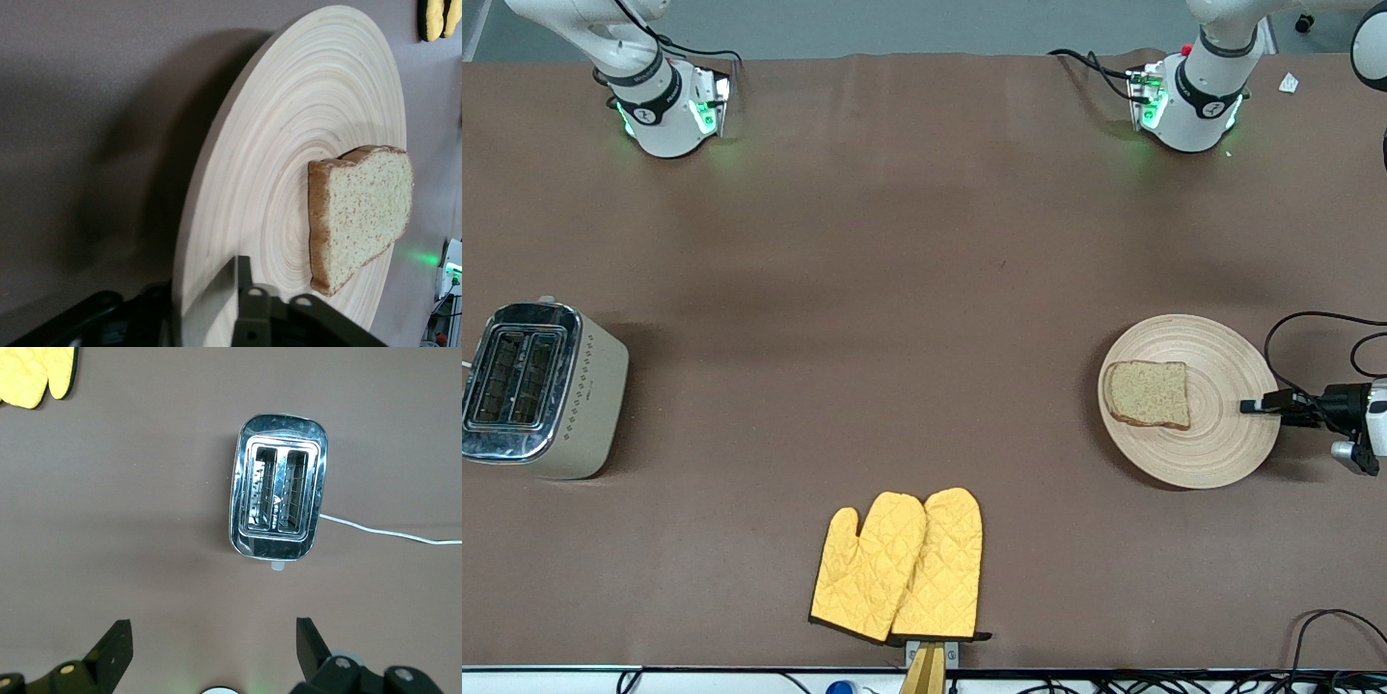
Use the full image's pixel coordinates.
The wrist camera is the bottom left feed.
Q: How should the jaws travel relative to themselves to get to the toaster at (278, 494) in m?
A: right: 0.093 m, up: 0.069 m, forward: 0.321 m
